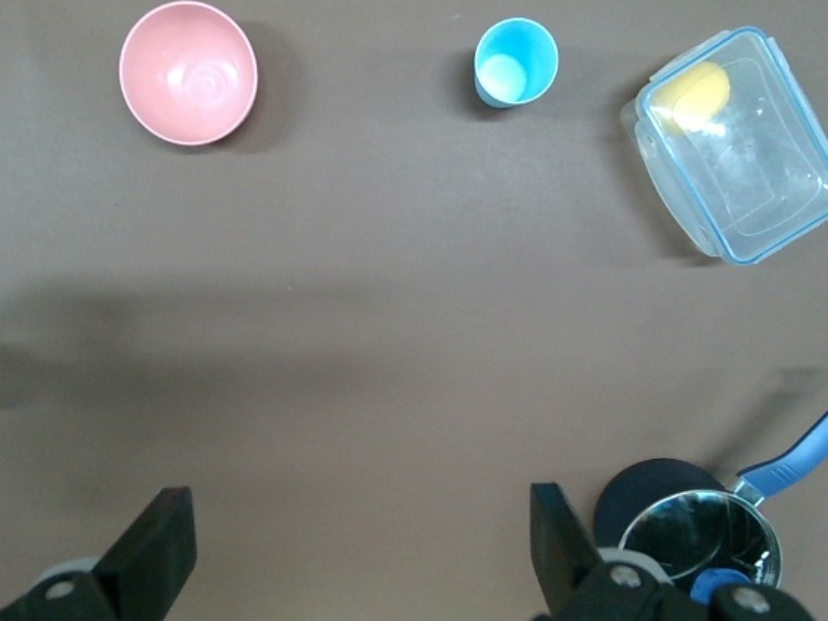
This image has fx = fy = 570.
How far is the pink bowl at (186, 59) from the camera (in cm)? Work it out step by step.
Physical size ≈ 13.6 cm
Edge pixels: (188, 2), (188, 145)
Size in the image = 145 − 2 = 143 px
Depth = focal length × physical size / size in the image = 570 × 13.6 / 143 = 54.2 cm
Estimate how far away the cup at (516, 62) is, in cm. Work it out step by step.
Physical size ≈ 8.5 cm
Edge pixels: (516, 18), (516, 103)
Size in the image = 103 − 18 = 85 px
Depth = focal length × physical size / size in the image = 570 × 8.5 / 85 = 57.0 cm
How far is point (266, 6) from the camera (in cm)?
58.5
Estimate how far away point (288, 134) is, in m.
0.60
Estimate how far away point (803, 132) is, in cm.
54.0
